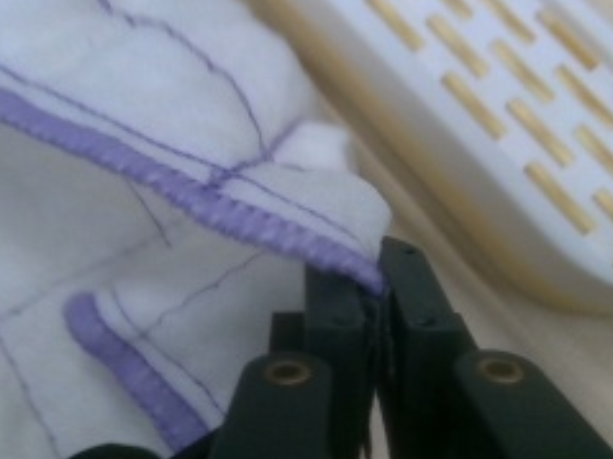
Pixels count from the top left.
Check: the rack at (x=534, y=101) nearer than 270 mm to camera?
yep

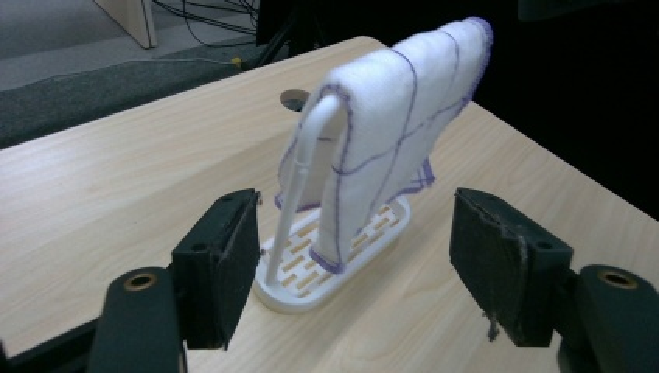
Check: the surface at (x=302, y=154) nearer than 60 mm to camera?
nope

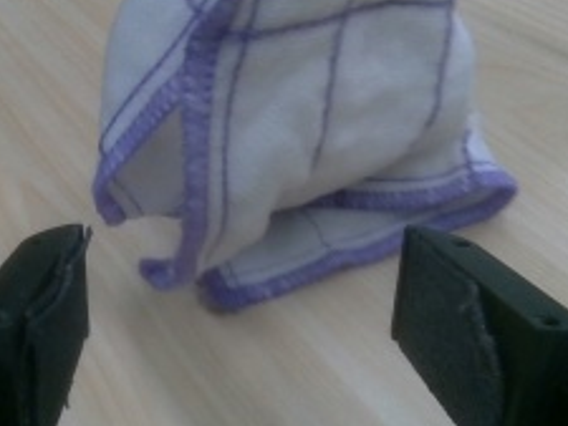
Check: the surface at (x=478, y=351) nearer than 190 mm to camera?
yep

